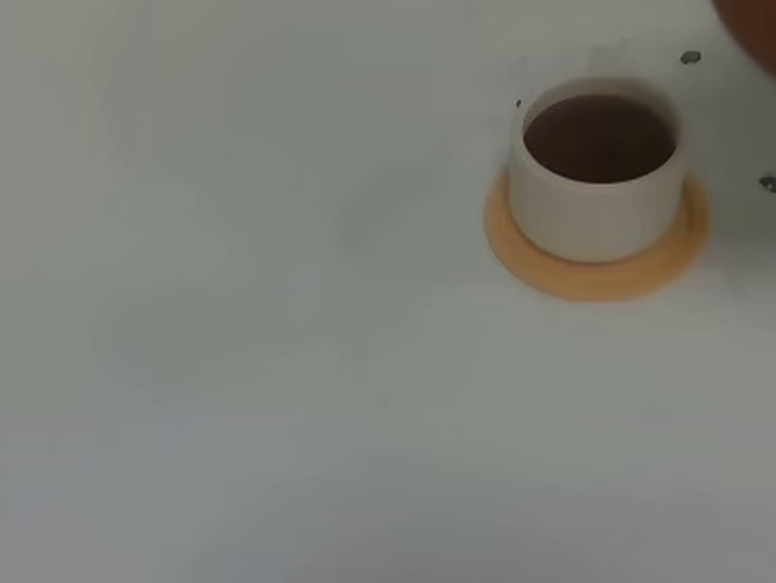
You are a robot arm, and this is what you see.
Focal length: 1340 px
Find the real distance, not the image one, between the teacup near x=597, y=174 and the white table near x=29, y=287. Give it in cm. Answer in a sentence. I'd say 19.4cm.
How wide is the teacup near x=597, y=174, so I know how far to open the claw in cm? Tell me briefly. Best guess: 5.3cm.
